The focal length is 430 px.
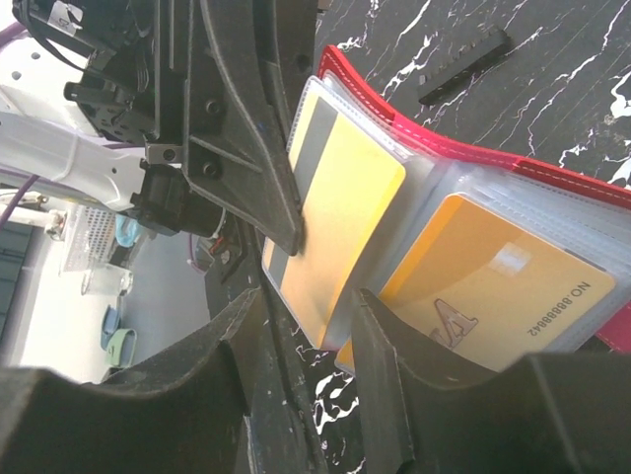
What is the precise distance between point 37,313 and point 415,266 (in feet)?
9.002

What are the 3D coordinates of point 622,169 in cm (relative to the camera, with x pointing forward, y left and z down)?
(22.6, -16.3, -3.6)

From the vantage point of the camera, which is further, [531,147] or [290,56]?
[531,147]

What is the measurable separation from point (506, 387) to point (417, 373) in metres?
0.033

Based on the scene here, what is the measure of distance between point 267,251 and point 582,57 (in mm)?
228

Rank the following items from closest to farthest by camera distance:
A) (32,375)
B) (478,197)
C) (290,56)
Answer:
(32,375), (478,197), (290,56)

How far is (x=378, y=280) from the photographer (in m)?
0.146

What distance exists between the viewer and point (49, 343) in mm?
2258

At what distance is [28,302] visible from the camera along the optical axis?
236.2cm

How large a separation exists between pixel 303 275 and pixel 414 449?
0.330 feet

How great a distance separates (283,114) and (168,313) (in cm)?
64.8

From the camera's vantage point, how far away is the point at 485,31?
32.9 centimetres

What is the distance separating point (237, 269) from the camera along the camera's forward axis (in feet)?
1.864

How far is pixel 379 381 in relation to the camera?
9.7 cm

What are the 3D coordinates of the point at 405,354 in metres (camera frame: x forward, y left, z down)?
(0.083, -0.018, 0.023)

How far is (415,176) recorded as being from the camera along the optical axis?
125 mm

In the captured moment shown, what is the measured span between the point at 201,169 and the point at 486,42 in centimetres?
23.8

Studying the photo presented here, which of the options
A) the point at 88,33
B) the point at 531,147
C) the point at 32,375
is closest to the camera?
the point at 32,375

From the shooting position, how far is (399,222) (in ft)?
0.439

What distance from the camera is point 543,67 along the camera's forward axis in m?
0.280

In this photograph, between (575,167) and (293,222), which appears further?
(575,167)

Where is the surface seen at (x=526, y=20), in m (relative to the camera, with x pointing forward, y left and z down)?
(0.300, -0.149, -0.152)

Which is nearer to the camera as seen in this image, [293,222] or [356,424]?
[293,222]
